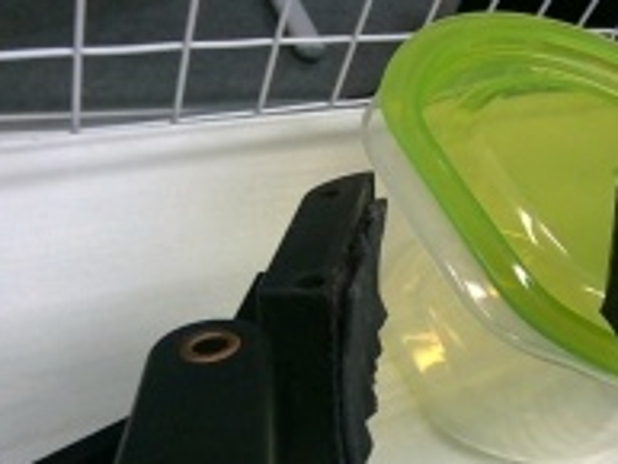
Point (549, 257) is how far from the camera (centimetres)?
14.4 cm.

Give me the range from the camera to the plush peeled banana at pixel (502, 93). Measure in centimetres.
No plush peeled banana visible.

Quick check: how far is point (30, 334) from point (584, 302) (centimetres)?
11.2 cm.

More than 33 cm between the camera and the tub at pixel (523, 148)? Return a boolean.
False

